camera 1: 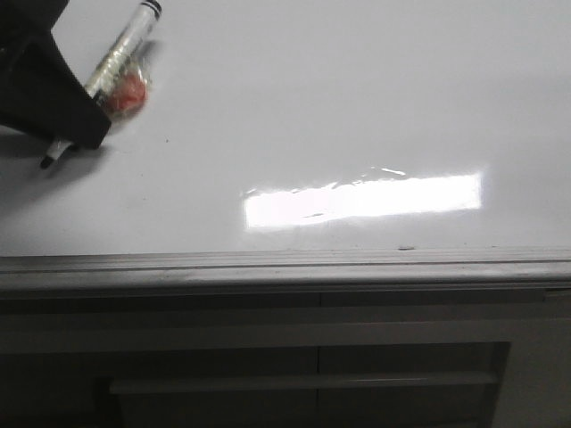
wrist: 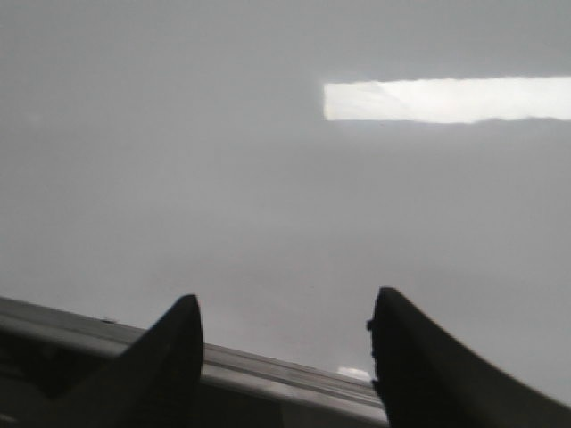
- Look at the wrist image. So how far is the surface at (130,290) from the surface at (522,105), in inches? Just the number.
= 10.7
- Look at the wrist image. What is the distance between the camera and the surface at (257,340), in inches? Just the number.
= 10.7
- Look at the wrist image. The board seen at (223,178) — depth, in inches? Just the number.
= 11.5
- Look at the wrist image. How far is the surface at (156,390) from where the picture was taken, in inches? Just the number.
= 3.1
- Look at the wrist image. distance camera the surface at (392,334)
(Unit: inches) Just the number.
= 3.9
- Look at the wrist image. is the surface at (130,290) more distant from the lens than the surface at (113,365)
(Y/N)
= Y
